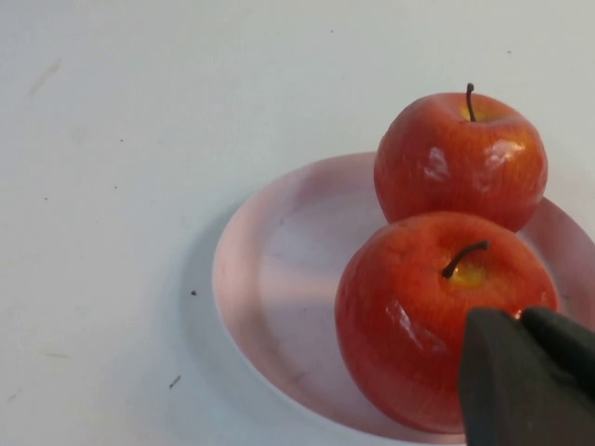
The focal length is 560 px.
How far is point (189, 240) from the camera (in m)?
0.304
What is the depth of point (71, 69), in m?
0.440
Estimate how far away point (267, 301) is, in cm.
27.1
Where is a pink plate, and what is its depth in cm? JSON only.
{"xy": [288, 243], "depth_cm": 29.9}
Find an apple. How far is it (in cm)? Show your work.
Location: (430, 267)
Edges: (367, 396), (499, 226)
Size in the image = √((499 − 367)² + (396 − 226)²) = 215 px
True size ≈ 7.8 cm
Distance = focal length × true size / size in the image = 560 × 7.8 / 215 = 20.3 cm
